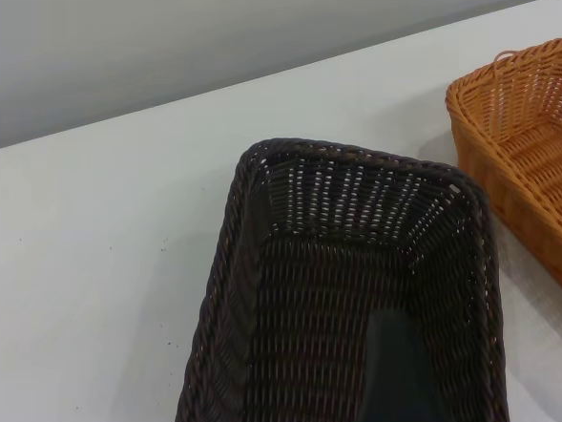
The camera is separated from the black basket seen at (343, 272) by 519 mm.
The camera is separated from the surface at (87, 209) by 563 mm.
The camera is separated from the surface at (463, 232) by 469 mm.
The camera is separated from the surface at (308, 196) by 517 mm.
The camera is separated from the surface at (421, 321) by 485 mm.
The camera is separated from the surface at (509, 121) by 638 mm.
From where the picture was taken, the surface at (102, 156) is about 605 mm away.
